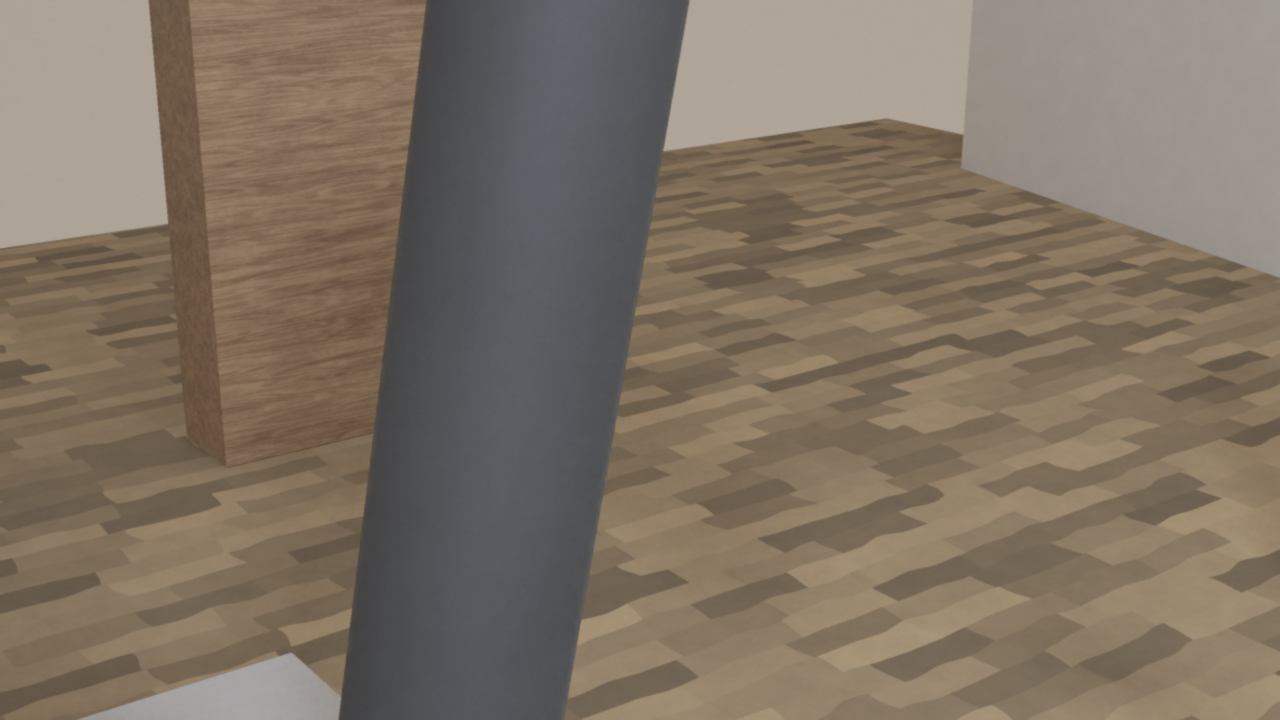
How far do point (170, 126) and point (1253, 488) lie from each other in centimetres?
206.7

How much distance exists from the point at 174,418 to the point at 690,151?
2.882m

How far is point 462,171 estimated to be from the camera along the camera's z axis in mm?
420

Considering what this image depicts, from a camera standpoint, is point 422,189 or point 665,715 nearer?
point 422,189

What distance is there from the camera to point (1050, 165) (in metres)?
5.160

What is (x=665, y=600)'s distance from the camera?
8.461ft

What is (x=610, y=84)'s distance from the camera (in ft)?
1.352

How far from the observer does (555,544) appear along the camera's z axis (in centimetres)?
45.8

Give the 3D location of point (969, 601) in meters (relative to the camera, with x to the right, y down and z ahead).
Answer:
(0.514, 0.377, 2.582)

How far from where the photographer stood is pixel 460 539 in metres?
0.449

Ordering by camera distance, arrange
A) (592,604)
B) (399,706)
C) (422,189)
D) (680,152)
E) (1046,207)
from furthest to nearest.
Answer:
(680,152) > (1046,207) > (592,604) > (399,706) > (422,189)

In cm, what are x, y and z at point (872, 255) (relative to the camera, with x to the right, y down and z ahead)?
(63.6, -28.6, 452.6)

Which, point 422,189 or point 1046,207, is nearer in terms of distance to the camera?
point 422,189

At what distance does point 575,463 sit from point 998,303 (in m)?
3.767

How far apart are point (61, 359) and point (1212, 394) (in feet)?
8.173

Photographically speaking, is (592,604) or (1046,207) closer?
(592,604)

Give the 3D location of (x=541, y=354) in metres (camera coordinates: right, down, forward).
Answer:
(-0.026, -0.001, 0.432)

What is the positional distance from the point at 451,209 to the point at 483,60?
0.039m

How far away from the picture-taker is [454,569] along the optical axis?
0.452 m

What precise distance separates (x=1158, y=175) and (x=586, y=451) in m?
4.551

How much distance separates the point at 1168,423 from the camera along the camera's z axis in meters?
3.324

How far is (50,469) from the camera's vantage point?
306.0 centimetres

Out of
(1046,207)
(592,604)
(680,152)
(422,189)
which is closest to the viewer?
(422,189)
